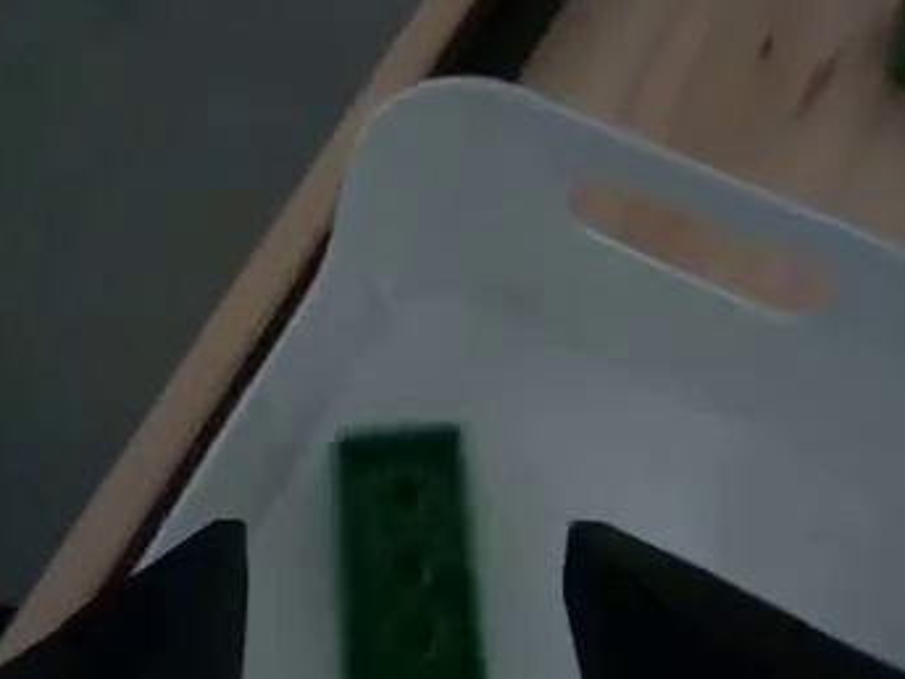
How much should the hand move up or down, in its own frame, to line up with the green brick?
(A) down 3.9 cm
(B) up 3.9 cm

(A) down 3.9 cm

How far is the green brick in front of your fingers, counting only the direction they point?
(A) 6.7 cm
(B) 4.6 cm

(A) 6.7 cm

